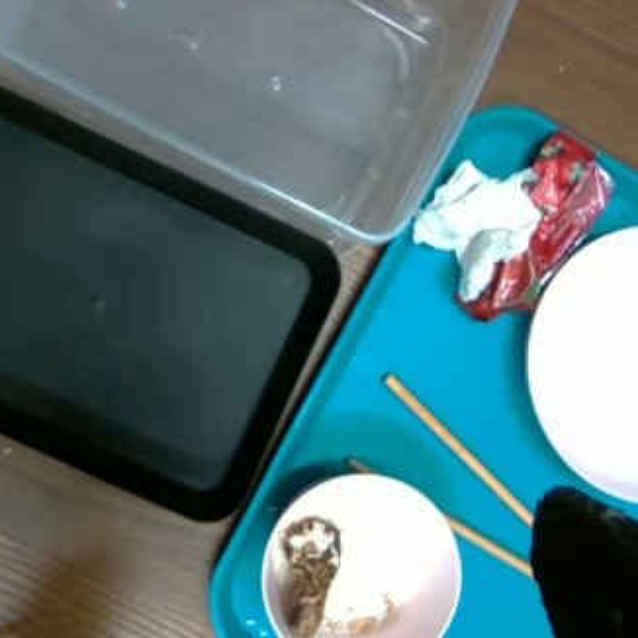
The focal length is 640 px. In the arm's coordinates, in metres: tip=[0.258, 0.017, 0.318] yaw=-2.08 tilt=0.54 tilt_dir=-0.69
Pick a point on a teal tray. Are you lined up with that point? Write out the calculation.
Teal tray: pixel (411, 335)
Where the gripper would land: (176, 373)
Gap right in the image ≈ 0.158 m
Gap up in the image ≈ 0.027 m
Image right, in the arm's axes = (cos(yaw), sin(yaw)) = (cos(-2.08), sin(-2.08)) = (-0.487, -0.873)
Image up, in the arm's axes = (-sin(yaw), cos(yaw)) = (0.873, -0.487)
Move = gap right × image right + gap up × image up = 0.158 × (-0.487, -0.873) + 0.027 × (0.873, -0.487) = (-0.053, -0.151) m
Target = tip + move = (0.258, 0.017) + (-0.053, -0.151) = (0.205, -0.134) m
Length of the move = √((-0.053)² + (-0.151)²) = 0.160 m
Lined up (within 0.02 m)? 0.160 ≥ 0.02, so no
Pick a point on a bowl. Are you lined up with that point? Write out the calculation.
Bowl: pixel (398, 543)
Where the gripper would land: (176, 373)
Gap right in the image ≈ 0.140 m
Gap up in the image ≈ -0.104 m
Image right, in the arm's axes = (cos(yaw), sin(yaw)) = (cos(-2.08), sin(-2.08)) = (-0.487, -0.873)
Image up, in the arm's axes = (-sin(yaw), cos(yaw)) = (0.873, -0.487)
Move = gap right × image right + gap up × image up = 0.140 × (-0.487, -0.873) + (-0.104) × (0.873, -0.487) = (-0.159, -0.072) m
Target = tip + move = (0.258, 0.017) + (-0.159, -0.072) = (0.099, -0.055) m
Length of the move = √((-0.159)² + (-0.072)²) = 0.175 m
Lined up (within 0.02 m)? 0.175 ≥ 0.02, so no
